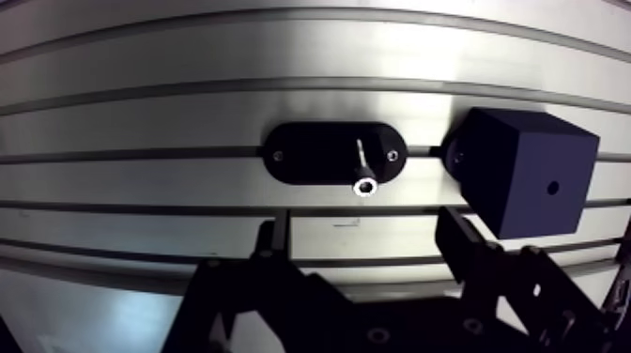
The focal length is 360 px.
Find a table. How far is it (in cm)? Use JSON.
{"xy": [140, 113], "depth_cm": 25.6}
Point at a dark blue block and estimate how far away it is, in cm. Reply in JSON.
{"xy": [516, 160], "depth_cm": 18.9}
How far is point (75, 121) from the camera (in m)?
0.258
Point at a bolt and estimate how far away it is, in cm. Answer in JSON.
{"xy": [363, 176], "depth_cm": 21.4}
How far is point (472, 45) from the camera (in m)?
0.230
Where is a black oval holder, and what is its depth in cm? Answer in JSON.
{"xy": [310, 155], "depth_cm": 24.9}
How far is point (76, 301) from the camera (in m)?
0.318
